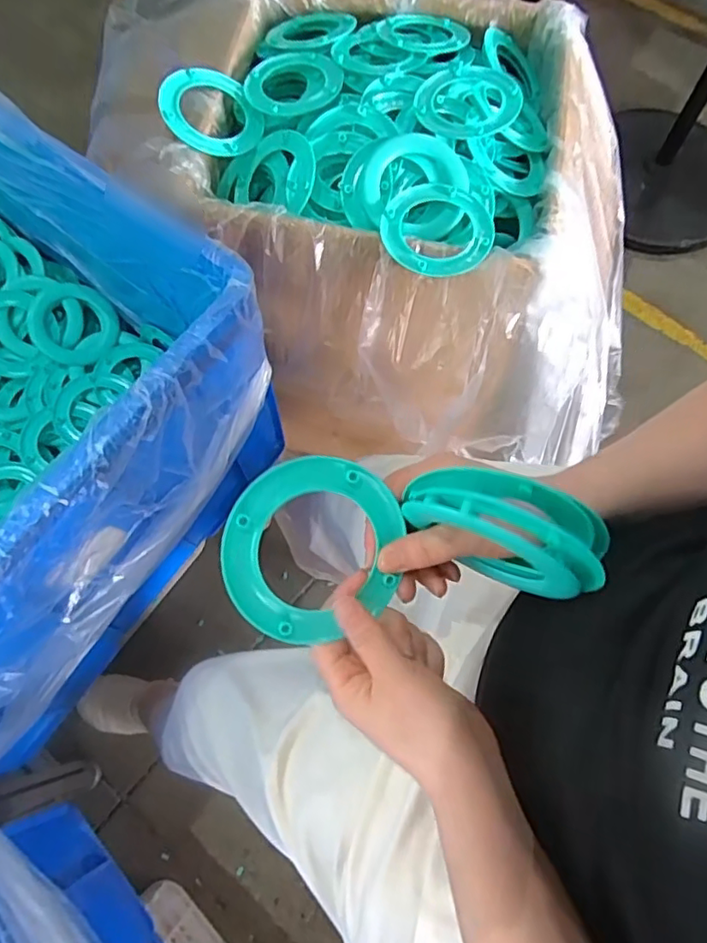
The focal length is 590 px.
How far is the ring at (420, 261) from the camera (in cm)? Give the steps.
Edges: (379, 230), (494, 230)
True size ≈ 11.1 cm
Size in the image = 494 - 379 = 115 px
Distance = focal length × true size / size in the image = 590 × 11.1 / 115 = 56.9 cm
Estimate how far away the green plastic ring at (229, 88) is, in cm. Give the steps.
Edges: (160, 115), (261, 115)
True size ≈ 10.6 cm
Size in the image = 261 - 160 = 101 px
Distance = focal length × true size / size in the image = 590 × 10.6 / 101 = 61.9 cm
